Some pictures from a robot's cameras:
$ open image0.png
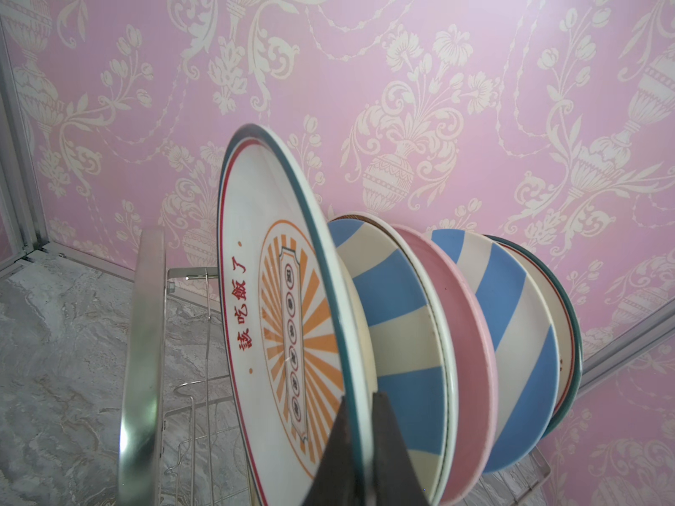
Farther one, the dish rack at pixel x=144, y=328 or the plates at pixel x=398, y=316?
The plates

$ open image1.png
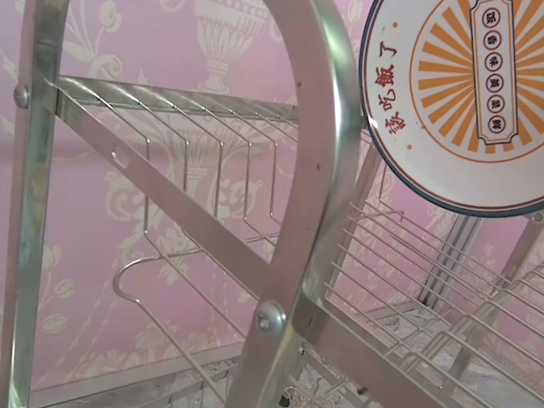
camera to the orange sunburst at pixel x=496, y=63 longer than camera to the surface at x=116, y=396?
Nope

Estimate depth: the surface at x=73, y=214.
45.7 centimetres

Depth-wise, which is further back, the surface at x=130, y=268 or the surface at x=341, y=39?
The surface at x=130, y=268

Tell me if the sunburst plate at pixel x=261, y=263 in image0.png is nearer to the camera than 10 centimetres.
Nope

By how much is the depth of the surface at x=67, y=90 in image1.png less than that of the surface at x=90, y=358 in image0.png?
27.3 centimetres

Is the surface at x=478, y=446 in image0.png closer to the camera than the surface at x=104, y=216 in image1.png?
Yep

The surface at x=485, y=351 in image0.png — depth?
15.4 centimetres

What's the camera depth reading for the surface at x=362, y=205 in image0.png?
49.5 centimetres

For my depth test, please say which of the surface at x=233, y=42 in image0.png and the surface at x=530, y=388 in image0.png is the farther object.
The surface at x=233, y=42 in image0.png

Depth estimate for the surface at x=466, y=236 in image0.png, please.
25.6 centimetres

